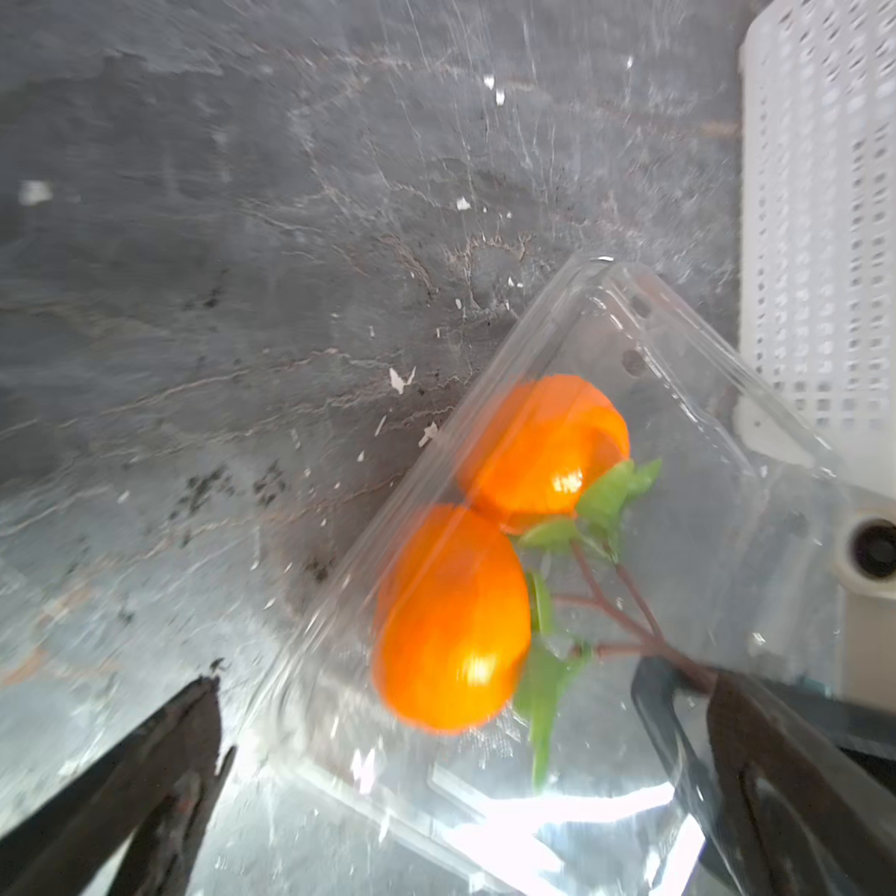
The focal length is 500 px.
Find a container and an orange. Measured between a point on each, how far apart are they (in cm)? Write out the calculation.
Container: pixel (444, 785), depth: about 20.9 cm
Orange: pixel (449, 664), depth: about 13.7 cm
Offset in the image plane: about 8.0 cm
Depth offset = 20.9 - 13.7 = 7.2 cm
Distance = sqrt(offset in the image plane^2 + depth offset^2) = sqrt(8.0^2 + 7.2^2) = 10.8 cm
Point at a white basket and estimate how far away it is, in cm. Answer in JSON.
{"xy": [872, 79], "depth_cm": 26.3}
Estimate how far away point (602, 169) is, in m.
0.260
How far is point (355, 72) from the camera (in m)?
0.176
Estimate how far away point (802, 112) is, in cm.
30.1
